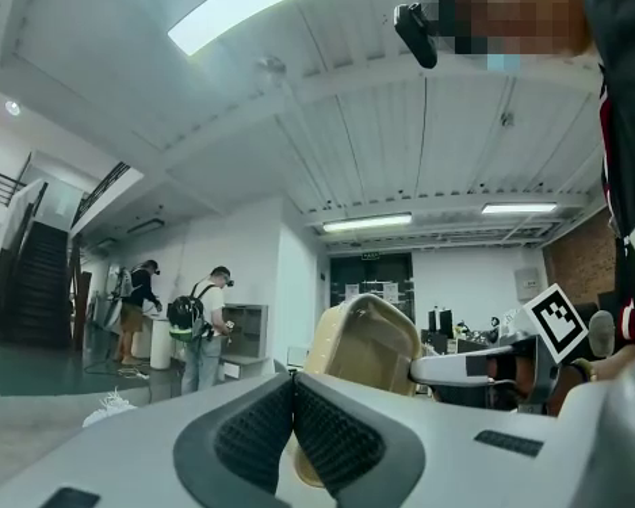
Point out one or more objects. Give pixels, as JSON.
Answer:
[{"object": "container", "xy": [368, 342]}]

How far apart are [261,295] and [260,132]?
187.7 centimetres

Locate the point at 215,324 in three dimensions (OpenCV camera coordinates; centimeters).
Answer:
(-94.5, 65.7, 169.7)

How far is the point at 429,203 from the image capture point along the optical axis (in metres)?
2.979

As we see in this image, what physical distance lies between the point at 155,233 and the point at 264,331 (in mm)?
3506

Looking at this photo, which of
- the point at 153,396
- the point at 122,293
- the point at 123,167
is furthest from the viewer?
the point at 123,167

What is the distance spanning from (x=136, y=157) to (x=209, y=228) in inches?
64.83

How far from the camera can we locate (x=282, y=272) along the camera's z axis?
2645 mm

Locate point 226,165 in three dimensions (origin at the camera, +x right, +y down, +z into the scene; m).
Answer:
(-1.095, -1.118, 2.310)

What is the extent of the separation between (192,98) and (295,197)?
6.178 feet

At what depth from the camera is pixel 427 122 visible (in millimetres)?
1791

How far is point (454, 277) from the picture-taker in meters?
4.214

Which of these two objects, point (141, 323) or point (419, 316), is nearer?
point (141, 323)

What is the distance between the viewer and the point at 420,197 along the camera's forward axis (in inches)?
119.31

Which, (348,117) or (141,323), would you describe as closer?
(348,117)

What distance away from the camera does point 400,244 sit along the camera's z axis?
441.8 cm

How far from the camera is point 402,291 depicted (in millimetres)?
4545

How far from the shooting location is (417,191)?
2.894 meters
